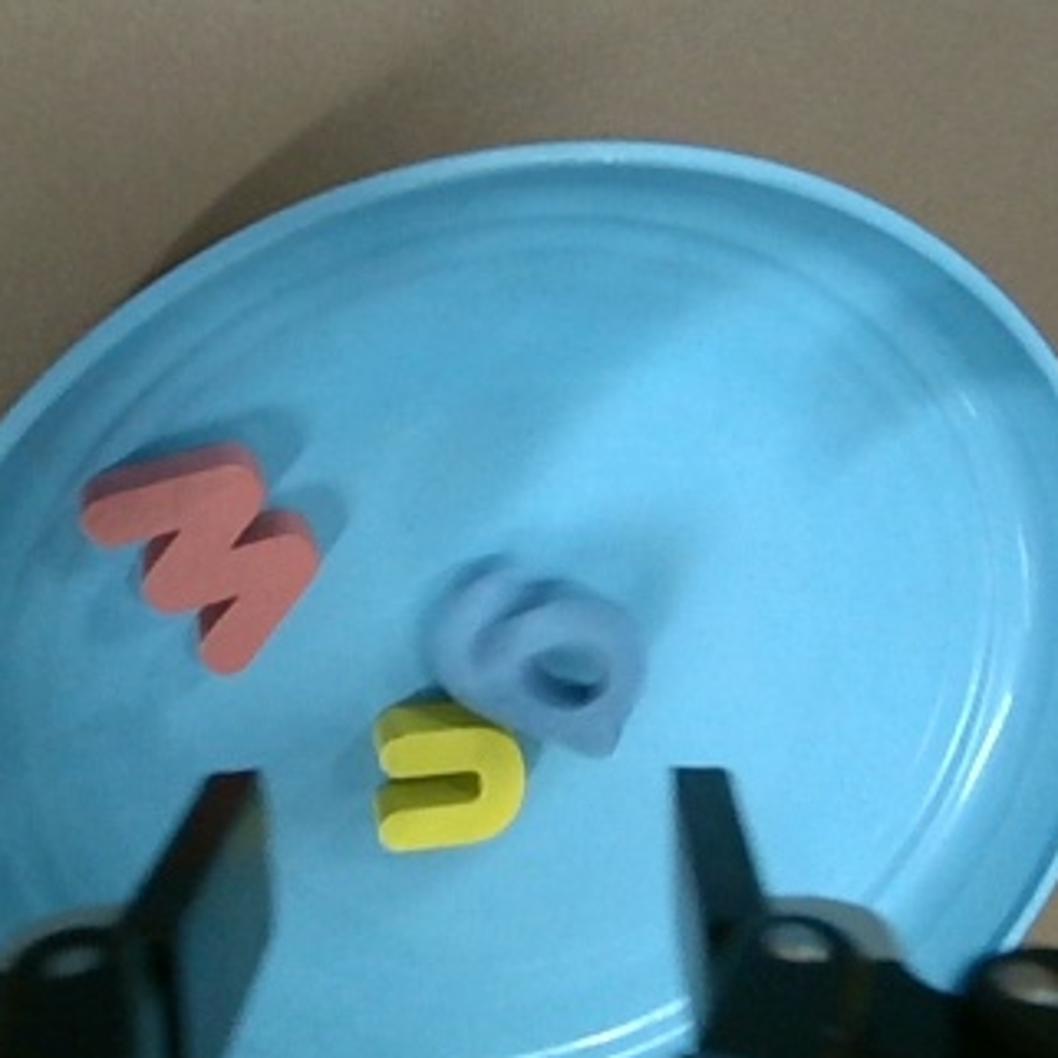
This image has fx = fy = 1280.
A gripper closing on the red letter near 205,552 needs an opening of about 3.2 centimeters.
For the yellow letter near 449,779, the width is 2.2 centimeters.
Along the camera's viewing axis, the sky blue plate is 20.6 centimeters out.
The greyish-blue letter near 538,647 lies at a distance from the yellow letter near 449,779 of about 2.7 centimeters.
